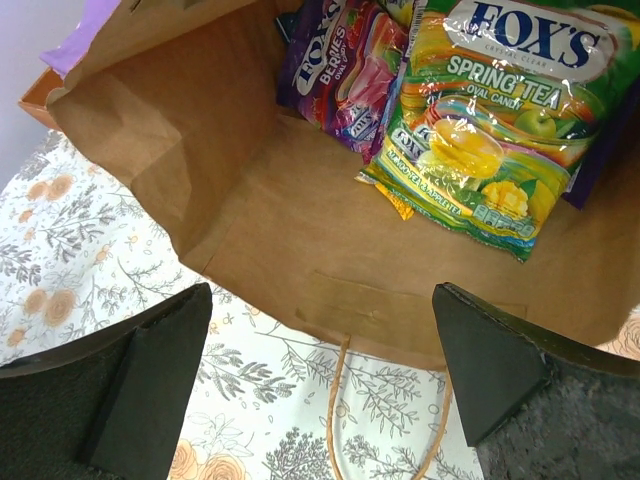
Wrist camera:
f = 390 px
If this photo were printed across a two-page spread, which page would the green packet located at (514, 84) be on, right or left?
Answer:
right
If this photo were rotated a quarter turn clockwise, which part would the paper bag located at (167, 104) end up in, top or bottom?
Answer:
top
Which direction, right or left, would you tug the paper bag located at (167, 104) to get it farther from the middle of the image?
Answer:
left
